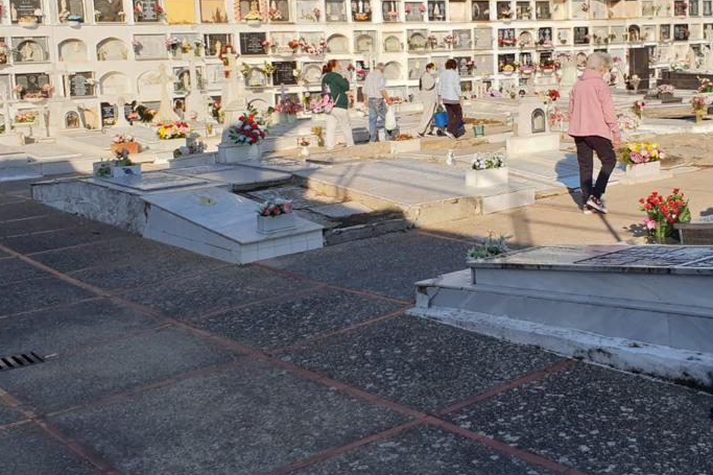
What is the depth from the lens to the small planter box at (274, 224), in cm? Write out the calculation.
Opposite edges: (256, 226), (298, 222)
True span parallel to the image plane ≈ 42.1 cm
Span in the image = √((298 - 256)² + (226 - 222)²) = 42 px
Focal length ≈ 950 px
Distance from the camera = focal length × true span / span in the image = 950 × 42.1 / 42 = 952.3 cm
